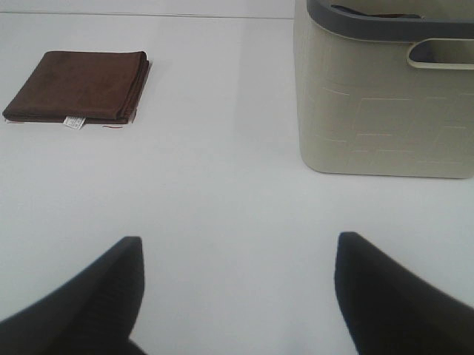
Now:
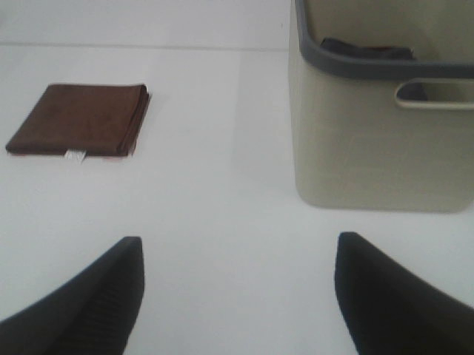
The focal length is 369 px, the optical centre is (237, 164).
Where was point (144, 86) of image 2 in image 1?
[143, 53]
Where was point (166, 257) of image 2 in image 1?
[167, 225]
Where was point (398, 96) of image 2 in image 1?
[410, 57]
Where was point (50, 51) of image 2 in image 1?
[47, 17]
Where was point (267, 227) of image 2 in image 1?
[270, 196]
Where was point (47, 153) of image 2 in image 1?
[46, 120]
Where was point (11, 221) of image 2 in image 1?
[10, 187]
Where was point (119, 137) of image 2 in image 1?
[119, 104]
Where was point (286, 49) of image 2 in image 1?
[291, 17]
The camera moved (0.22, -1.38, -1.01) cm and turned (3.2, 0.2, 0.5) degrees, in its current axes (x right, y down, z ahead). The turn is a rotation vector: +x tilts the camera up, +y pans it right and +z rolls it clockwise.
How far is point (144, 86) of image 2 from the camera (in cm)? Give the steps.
Match in image 1: (143, 53)
Lens distortion: small
Without the rotation = (143, 53) rotated by (-3.2, -0.2, -0.5) degrees = (142, 76)
Disparity in y = 76 − 86 = -10 px
Pixels from centre = 76 − 164 = -88 px
Depth = (focal length × move down − pixels from centre × move ahead) ÷ disparity = (369 × (-1.38) − (-88) × (-1.01)) ÷ (-10) = (-509.22 − 88.88) ÷ (-10) = -598.1 ÷ (-10) = 59.8 cm
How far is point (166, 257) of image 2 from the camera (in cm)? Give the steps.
Match in image 1: (167, 225)
Lens distortion: small
Without the rotation = (167, 225) rotated by (-3.2, -0.2, -0.5) degrees = (166, 247)
Disparity in y = 247 − 257 = -10 px
Pixels from centre = 247 − 164 = 83 px
Depth = (focal length × move down − pixels from centre × move ahead) ÷ disparity = (369 × (-1.38) − 83 × (-1.01)) ÷ (-10) = (-509.22 − (-83.83)) ÷ (-10) = -425.39 ÷ (-10) = 42.5 cm
